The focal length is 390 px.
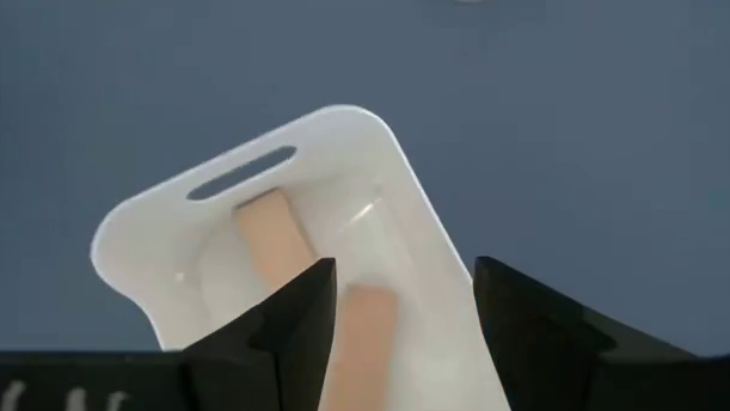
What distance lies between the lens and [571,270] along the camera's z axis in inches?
9.09

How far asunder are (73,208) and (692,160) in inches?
15.61

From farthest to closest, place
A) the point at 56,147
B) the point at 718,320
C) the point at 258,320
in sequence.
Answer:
the point at 56,147
the point at 718,320
the point at 258,320

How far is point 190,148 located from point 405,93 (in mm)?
146

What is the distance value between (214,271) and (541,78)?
9.67 inches

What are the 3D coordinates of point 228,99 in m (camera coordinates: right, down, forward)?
(-0.092, -0.071, 0.259)

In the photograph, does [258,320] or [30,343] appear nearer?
[258,320]

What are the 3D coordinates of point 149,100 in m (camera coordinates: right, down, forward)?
(-0.146, -0.071, 0.260)

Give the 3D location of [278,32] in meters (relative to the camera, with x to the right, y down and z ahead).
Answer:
(-0.060, -0.121, 0.270)

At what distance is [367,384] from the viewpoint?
0.21m

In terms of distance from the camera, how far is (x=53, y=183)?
0.25m

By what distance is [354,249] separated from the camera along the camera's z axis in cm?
23.5

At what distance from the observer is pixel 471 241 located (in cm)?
23.6

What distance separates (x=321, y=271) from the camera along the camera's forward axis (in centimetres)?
9.3

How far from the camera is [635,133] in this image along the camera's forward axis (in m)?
0.25

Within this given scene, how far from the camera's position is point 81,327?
230 mm

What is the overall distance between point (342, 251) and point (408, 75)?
0.413 feet

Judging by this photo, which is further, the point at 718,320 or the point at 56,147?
the point at 56,147

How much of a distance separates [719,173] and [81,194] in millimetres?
407

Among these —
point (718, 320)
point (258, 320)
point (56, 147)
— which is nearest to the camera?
point (258, 320)

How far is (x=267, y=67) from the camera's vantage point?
26.4 centimetres

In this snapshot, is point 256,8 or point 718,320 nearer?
point 718,320

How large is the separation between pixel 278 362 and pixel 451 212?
0.20 meters
